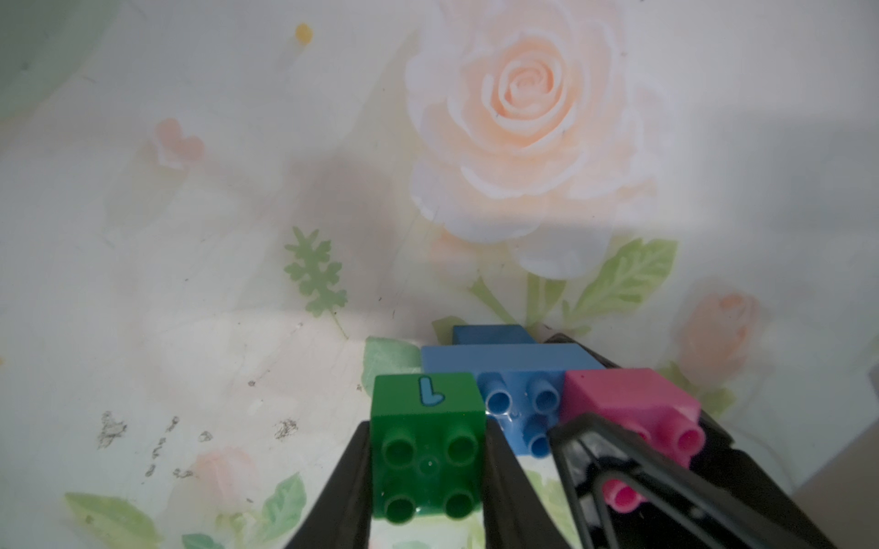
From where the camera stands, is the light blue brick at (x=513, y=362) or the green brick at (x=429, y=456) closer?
The green brick.
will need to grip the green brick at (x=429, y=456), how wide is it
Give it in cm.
3.0 centimetres.
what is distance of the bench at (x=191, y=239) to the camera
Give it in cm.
12.6 centimetres.
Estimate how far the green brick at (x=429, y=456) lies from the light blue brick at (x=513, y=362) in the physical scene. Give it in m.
0.047 metres.
